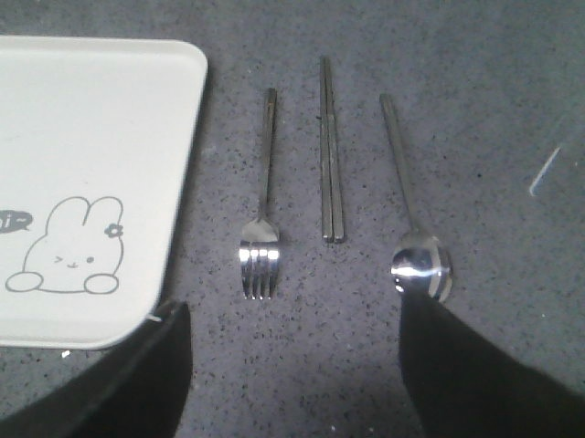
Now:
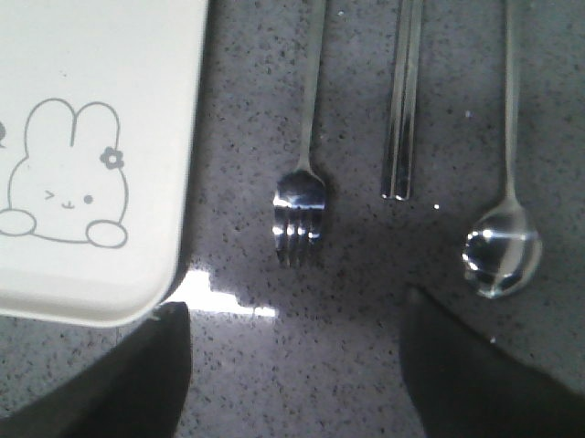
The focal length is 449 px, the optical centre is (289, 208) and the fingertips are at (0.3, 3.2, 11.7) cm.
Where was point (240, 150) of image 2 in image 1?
[214, 219]
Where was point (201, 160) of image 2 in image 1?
[183, 228]
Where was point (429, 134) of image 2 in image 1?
[352, 200]
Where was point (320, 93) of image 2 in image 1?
[272, 181]
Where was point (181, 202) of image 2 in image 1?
[165, 255]
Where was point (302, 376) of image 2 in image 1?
[270, 391]
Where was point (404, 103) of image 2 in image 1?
[331, 182]
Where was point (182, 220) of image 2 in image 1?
[165, 267]
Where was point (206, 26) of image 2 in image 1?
[191, 146]
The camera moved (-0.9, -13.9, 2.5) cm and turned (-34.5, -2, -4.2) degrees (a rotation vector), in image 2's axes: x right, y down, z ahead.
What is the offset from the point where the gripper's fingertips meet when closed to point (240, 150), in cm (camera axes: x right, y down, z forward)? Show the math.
Match in image 1: (214, 219)
Lens distortion: small
Corrected for the turn = (214, 219) rotated by (34.5, 2, 4.2) degrees = (228, -90)
Shift in y = -90 - 150 = -240 px
Pixels from centre = -90 - 208 = -298 px
Depth = (focal length * move down - pixels from centre * move ahead) / shift = (449 * (-13.9) - (-298) * 2.5) / (-240) = (-6241.1 - (-745)) / (-240) = -5496.1 / (-240) = 22.9 cm
Right of the camera = (x - centre x) * depth / focal length = (240 - 289) * 22.9 / 449 = -2.5 cm
Down from the camera = (y - centre y) * depth / focal length = (150 - 208) * 22.9 / 449 = -3.0 cm
Offset = (right, down, depth) - fingertips = (-2.5, -3.0, 22.9) - (0.3, 3.2, 11.7) = (-2.8, -6.2, 11.2) cm
Between the fingers? no
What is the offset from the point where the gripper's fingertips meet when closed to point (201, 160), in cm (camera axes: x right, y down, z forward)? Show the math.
Match in image 1: (183, 228)
Lens distortion: small
Corrected for the turn = (183, 228) rotated by (34.5, 2, 4.2) degrees = (192, -80)
Shift in y = -80 - 160 = -240 px
Pixels from centre = -80 - 208 = -288 px
Depth = (focal length * move down - pixels from centre * move ahead) / shift = (449 * (-13.9) - (-288) * 2.5) / (-240) = (-6241.1 - (-720)) / (-240) = -5521.1 / (-240) = 23.0 cm
Right of the camera = (x - centre x) * depth / focal length = (201 - 289) * 23.0 / 449 = -4.5 cm
Down from the camera = (y - centre y) * depth / focal length = (160 - 208) * 23.0 / 449 = -2.5 cm
Offset = (right, down, depth) - fingertips = (-4.5, -2.5, 23.0) - (0.3, 3.2, 11.7) = (-4.8, -5.7, 11.3) cm
Between the fingers? no
